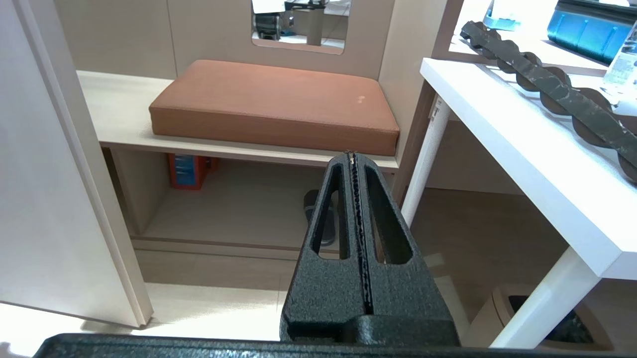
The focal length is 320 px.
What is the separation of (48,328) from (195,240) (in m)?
0.427

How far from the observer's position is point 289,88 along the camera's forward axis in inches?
40.41

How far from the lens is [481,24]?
76.8 centimetres

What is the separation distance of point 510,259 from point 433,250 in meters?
0.304

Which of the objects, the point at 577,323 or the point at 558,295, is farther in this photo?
the point at 577,323

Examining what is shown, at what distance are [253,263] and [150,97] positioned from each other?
662mm

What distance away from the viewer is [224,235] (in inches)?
43.17

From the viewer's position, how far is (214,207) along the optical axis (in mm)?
1186

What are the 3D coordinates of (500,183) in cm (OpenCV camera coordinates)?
(88.0, 0.6, 154.9)

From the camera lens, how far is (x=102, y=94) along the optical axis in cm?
106.8

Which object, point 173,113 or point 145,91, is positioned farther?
point 145,91

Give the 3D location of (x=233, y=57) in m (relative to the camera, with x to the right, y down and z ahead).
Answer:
(-0.317, -0.459, 1.176)

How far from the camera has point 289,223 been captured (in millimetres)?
1166

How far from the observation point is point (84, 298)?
2.723ft

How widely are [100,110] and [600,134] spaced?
1.178 m

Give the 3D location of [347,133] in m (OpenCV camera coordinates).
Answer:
(0.075, -0.134, 0.882)

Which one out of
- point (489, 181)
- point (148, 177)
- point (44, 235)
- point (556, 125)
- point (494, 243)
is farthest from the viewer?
point (489, 181)

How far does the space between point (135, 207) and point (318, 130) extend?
24.74 inches

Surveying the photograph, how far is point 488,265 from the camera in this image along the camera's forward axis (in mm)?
1181

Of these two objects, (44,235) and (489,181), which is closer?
(44,235)

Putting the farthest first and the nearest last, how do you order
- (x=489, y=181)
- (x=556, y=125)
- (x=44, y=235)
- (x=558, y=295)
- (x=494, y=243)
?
1. (x=489, y=181)
2. (x=494, y=243)
3. (x=44, y=235)
4. (x=556, y=125)
5. (x=558, y=295)

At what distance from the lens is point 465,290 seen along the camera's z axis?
1080mm

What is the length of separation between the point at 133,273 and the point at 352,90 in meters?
0.832
